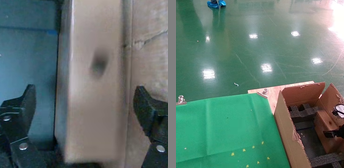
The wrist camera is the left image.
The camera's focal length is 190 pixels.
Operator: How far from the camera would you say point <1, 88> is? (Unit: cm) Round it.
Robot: 27
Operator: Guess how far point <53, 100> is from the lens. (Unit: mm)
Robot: 290
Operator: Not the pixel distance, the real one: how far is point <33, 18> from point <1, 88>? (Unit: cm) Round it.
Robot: 11
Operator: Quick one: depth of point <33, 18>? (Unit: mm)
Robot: 258
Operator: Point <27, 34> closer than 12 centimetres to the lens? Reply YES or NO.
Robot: NO
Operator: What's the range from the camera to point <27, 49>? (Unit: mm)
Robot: 272
